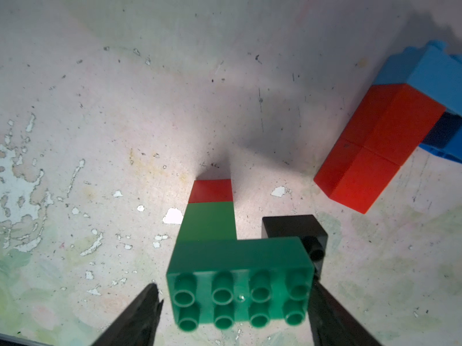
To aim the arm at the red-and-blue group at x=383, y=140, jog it 10.0 cm right and 5.2 cm up.
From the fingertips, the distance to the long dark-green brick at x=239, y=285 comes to 2.7 cm.
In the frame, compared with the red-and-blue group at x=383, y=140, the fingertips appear lower.
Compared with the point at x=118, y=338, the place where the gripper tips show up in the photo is higher.
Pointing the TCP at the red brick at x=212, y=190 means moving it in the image up.
